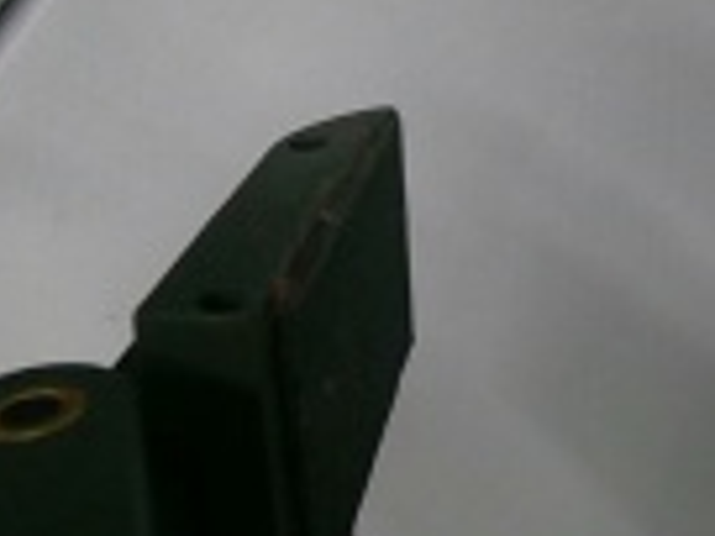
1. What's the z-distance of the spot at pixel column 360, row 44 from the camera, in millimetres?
135 millimetres.
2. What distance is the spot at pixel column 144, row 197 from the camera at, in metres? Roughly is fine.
0.14 metres.
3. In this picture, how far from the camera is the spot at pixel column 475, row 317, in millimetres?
126 millimetres.
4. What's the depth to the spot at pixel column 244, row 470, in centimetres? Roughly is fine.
7 centimetres.
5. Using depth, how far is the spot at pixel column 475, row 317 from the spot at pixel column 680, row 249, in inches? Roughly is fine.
1 inch.
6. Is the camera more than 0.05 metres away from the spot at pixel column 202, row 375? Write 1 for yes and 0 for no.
1
